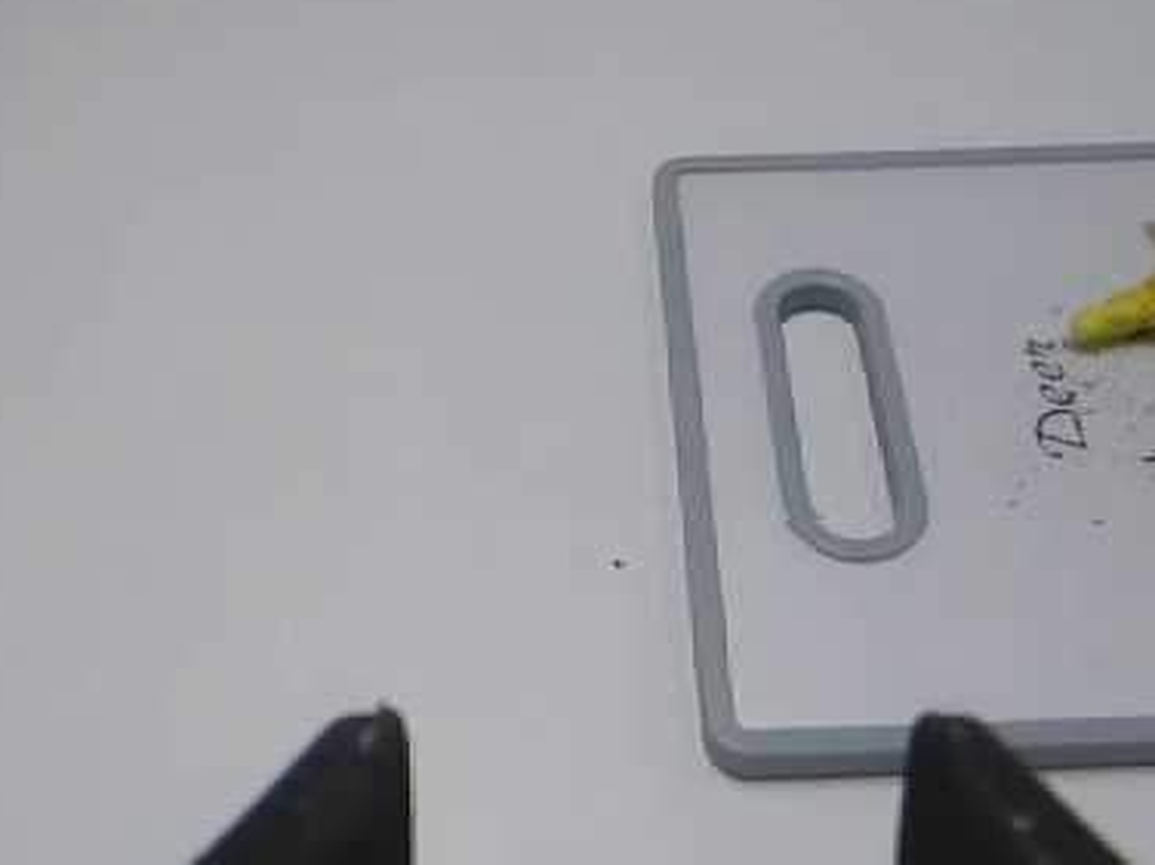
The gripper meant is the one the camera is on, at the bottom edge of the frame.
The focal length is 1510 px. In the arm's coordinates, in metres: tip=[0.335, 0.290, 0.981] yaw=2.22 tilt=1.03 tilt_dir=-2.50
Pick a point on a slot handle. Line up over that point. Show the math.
Slot handle: pixel (836, 414)
Where the gripper would land: below the image
Error right in the image ≈ 0.063 m
Error up in the image ≈ 0.233 m
Image right, in the arm's axes = (cos(yaw), sin(yaw)) = (cos(2.22), sin(2.22)) = (-0.605, 0.797)
Image up, in the arm's axes = (-sin(yaw), cos(yaw)) = (-0.797, -0.605)
Move = error right * image right + error up * image up = 0.063 * (-0.605, 0.797) + 0.233 * (-0.797, -0.605) = (-0.224, -0.091) m
New position = tip + move = (0.335, 0.290) + (-0.224, -0.091) = (0.111, 0.199) m
Length of the move = sqrt((-0.224)^2 + (-0.091)^2) = 0.242 m
Lined up before moving (within 0.02 m)? 0.242 >= 0.02, so no
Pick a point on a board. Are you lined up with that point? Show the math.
Board: pixel (713, 475)
Where the gripper would land: below the image
Error right in the image ≈ 0.025 m
Error up in the image ≈ 0.210 m
Image right, in the arm's axes = (cos(yaw), sin(yaw)) = (cos(2.22), sin(2.22)) = (-0.605, 0.797)
Image up, in the arm's axes = (-sin(yaw), cos(yaw)) = (-0.797, -0.605)
Move = error right * image right + error up * image up = 0.025 * (-0.605, 0.797) + 0.210 * (-0.797, -0.605) = (-0.182, -0.107) m
New position = tip + move = (0.335, 0.290) + (-0.182, -0.107) = (0.153, 0.183) m
Length of the move = sqrt((-0.182)^2 + (-0.107)^2) = 0.211 m
Lined up (within 0.02 m)? 0.211 >= 0.02, so no
